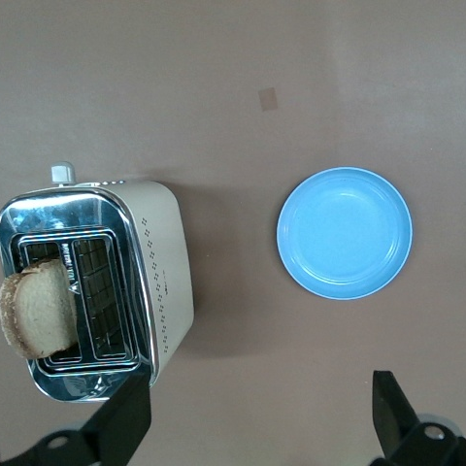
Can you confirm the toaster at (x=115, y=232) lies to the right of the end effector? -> No
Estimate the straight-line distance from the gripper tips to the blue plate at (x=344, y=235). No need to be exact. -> 42cm away.
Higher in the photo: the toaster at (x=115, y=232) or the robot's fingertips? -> The toaster at (x=115, y=232) is higher in the photo.
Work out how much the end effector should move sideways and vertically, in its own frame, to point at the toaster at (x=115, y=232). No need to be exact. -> Go 17cm left and 5cm up.
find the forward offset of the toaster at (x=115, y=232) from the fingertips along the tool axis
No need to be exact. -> 24cm forward.
